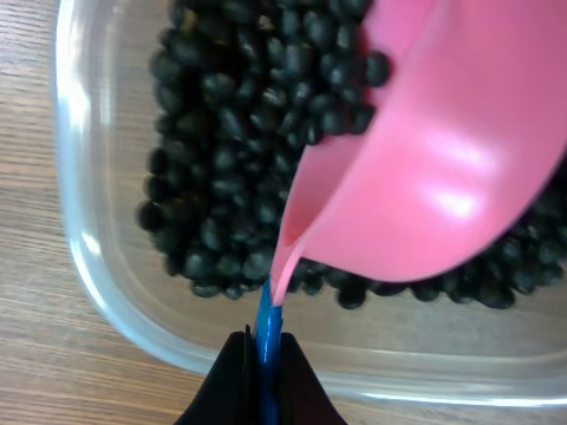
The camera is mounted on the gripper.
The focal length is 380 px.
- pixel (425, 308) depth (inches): 7
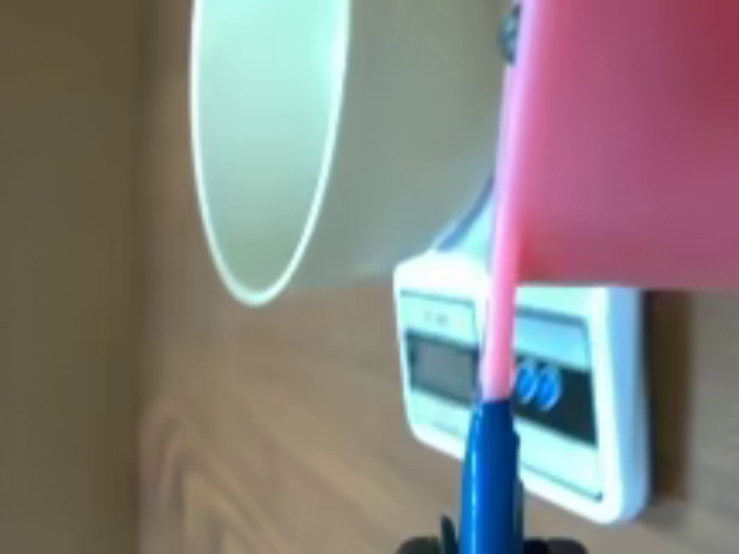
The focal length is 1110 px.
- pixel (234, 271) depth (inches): 15
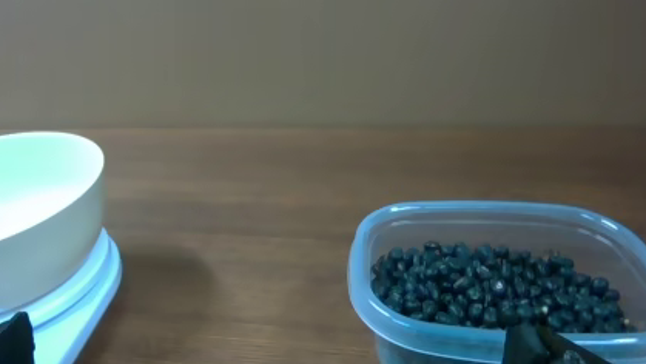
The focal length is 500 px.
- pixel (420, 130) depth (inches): 24
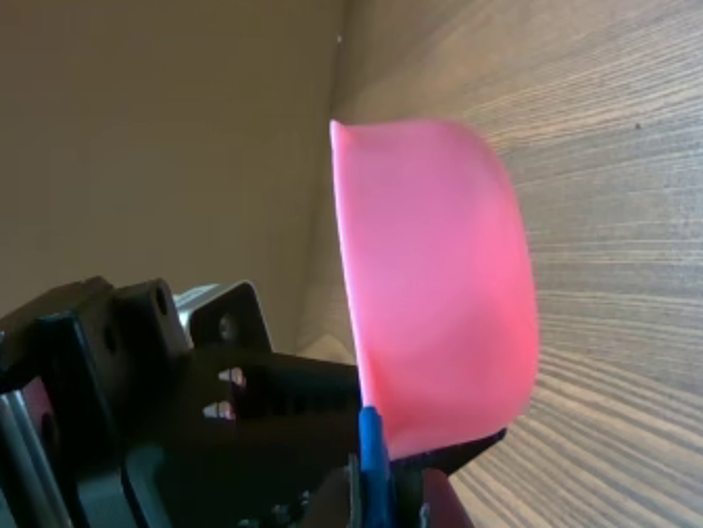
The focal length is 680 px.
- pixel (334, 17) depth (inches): 33
